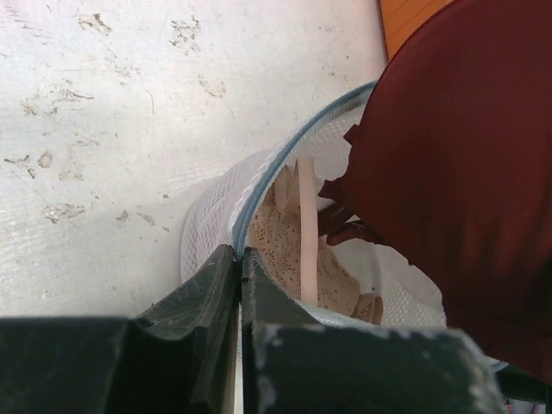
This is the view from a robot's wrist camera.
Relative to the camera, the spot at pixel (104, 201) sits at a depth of 226 mm.
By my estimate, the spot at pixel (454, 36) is 128 mm from the camera.
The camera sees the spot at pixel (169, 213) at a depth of 251 mm.
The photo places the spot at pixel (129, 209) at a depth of 235 mm.
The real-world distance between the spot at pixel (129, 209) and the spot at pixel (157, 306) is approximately 165 mm.
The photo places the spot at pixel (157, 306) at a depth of 86 mm.
